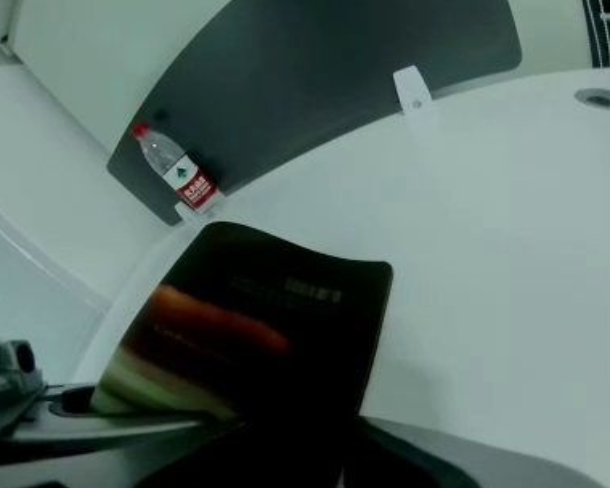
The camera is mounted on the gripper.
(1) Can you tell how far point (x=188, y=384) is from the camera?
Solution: approximately 103 mm
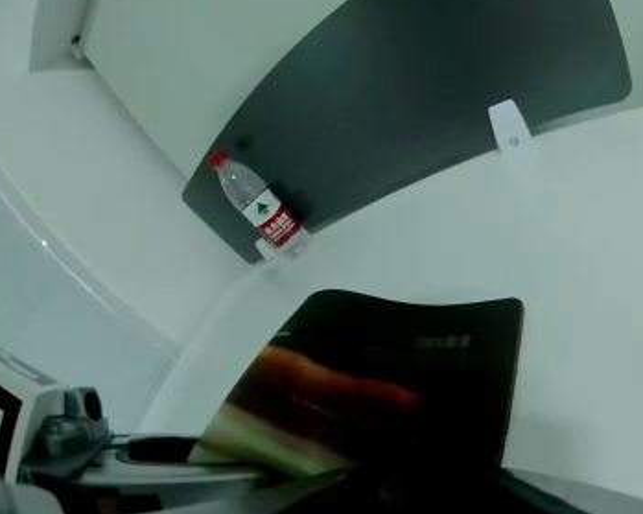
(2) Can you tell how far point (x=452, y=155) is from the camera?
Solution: approximately 359 mm
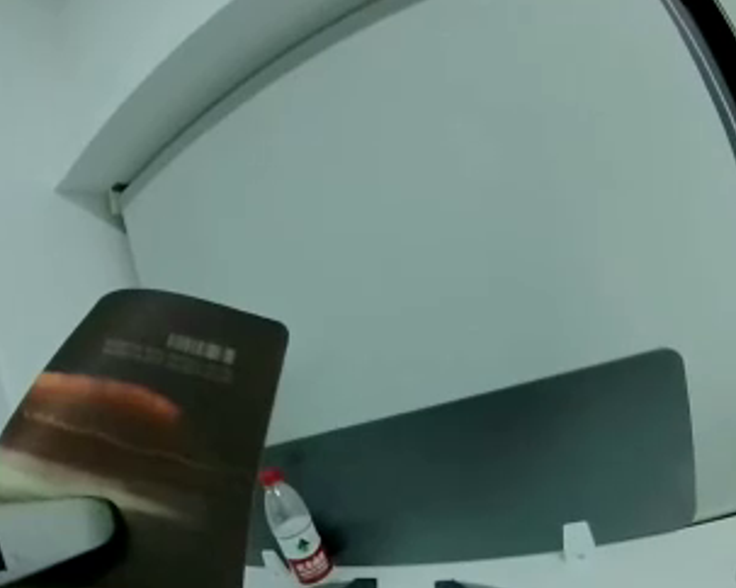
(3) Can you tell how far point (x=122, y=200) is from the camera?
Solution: approximately 970 mm
